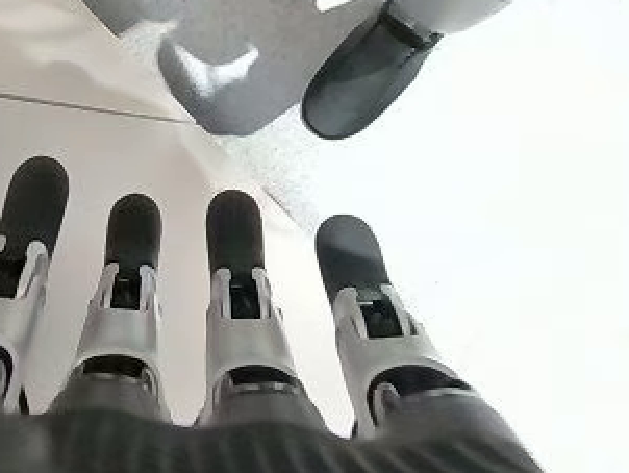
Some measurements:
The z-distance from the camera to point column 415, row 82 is 57.8cm.
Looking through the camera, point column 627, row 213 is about 58.6cm away.
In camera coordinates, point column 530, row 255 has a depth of 59.4cm.
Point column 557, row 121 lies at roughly 57.8cm from the camera.
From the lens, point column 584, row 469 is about 61.7cm away.
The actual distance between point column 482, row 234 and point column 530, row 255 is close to 4.0cm.
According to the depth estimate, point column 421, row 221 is 59.2cm from the camera.
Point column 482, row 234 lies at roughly 59.3cm from the camera.
